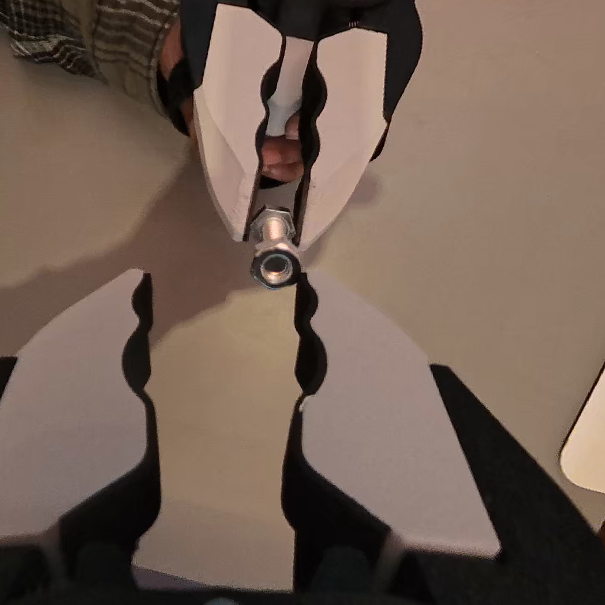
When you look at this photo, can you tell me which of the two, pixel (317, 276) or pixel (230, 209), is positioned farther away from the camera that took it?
I think pixel (230, 209).
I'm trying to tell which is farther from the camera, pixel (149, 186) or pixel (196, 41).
My answer is pixel (149, 186).
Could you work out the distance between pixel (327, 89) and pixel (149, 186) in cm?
Roughly 21.9 centimetres in a straight line.
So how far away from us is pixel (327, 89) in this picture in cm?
Maybe 17.2 centimetres.
